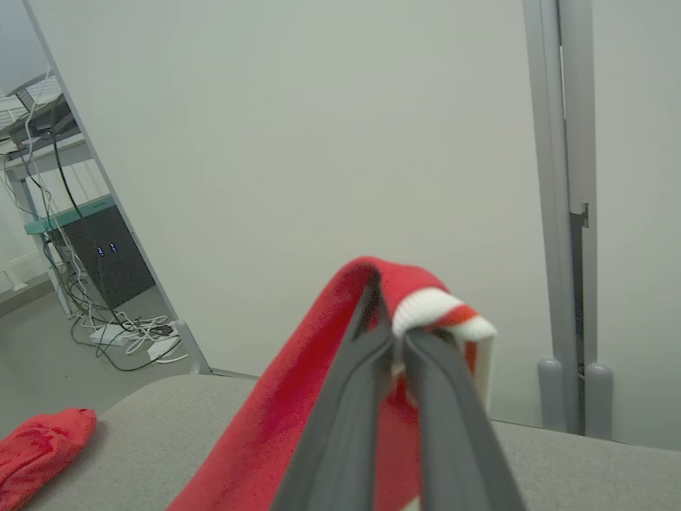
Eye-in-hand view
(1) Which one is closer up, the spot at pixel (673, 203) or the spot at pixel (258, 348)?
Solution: Looking at the spot at pixel (673, 203) and the spot at pixel (258, 348), the camera sits closer to the spot at pixel (673, 203).
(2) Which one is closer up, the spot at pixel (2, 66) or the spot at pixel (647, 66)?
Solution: Looking at the spot at pixel (2, 66) and the spot at pixel (647, 66), the camera sits closer to the spot at pixel (647, 66).
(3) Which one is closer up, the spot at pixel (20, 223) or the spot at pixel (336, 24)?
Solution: Looking at the spot at pixel (20, 223) and the spot at pixel (336, 24), the camera sits closer to the spot at pixel (336, 24).
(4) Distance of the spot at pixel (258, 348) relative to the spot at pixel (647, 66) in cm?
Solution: The Euclidean distance from the spot at pixel (647, 66) to the spot at pixel (258, 348) measures 96.8 centimetres.
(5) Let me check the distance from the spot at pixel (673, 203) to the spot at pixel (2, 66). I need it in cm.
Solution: From the spot at pixel (673, 203) to the spot at pixel (2, 66) it is 171.0 centimetres.
